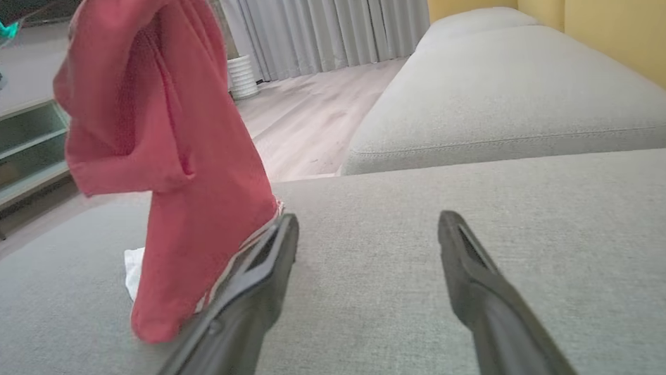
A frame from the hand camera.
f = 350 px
viewer distance to the surface at (574, 87)	55.0 centimetres.
the surface at (536, 229) camera range	24.0 centimetres.
the surface at (293, 130) z distance from camera	205.4 centimetres.
the surface at (474, 155) or the surface at (602, 183) in front	The surface at (602, 183).
the surface at (495, 84) range from camera	63.0 centimetres.
point-to-point distance the surface at (495, 84)–the surface at (293, 130)	152.6 centimetres.
